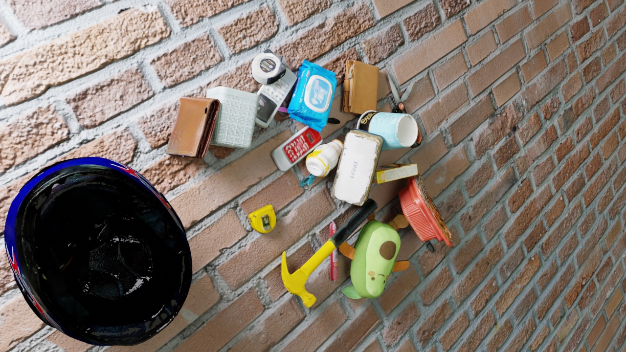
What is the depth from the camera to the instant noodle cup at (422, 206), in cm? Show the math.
Opposite edges: (412, 176), (448, 246)
Actual size parallel to the image plane ≈ 20.9 cm
Apparent size = √((448 − 412)² + (246 − 176)²) = 79 px
Focal length ≈ 450 px
Distance from the camera = focal length × actual size / apparent size = 450 × 20.9 / 79 = 119.1 cm
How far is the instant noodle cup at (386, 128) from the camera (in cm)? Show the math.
Opposite edges: (356, 128), (418, 134)
Actual size parallel to the image plane ≈ 15.1 cm
Apparent size = √((418 − 356)² + (134 − 128)²) = 62 px
Distance from the camera = focal length × actual size / apparent size = 450 × 15.1 / 62 = 109.6 cm
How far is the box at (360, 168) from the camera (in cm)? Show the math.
Opposite edges: (366, 132), (347, 202)
Actual size parallel to the image plane ≈ 17.2 cm
Apparent size = √((366 − 347)² + (202 − 132)²) = 73 px
Distance from the camera = focal length × actual size / apparent size = 450 × 17.2 / 73 = 106.0 cm
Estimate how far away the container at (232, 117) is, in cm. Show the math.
Opposite edges: (231, 87), (231, 147)
Actual size parallel to the image plane ≈ 12.2 cm
Apparent size = 147 − 87 = 60 px
Distance from the camera = focal length × actual size / apparent size = 450 × 12.2 / 60 = 91.5 cm
